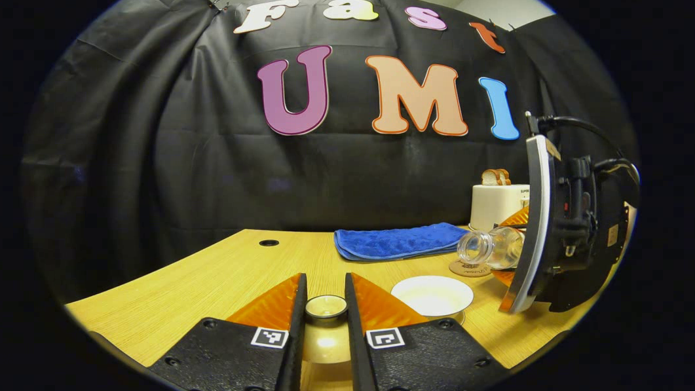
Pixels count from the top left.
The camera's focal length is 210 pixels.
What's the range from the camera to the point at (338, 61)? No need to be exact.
The point at (338, 61) sits about 56 cm away.
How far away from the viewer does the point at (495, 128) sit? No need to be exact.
The camera is 58 cm from the point at (495, 128).
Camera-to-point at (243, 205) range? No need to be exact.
Depth: 62 cm.
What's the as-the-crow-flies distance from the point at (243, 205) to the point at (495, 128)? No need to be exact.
My estimate is 92 cm.
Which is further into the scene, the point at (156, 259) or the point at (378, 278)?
The point at (156, 259) is further away.
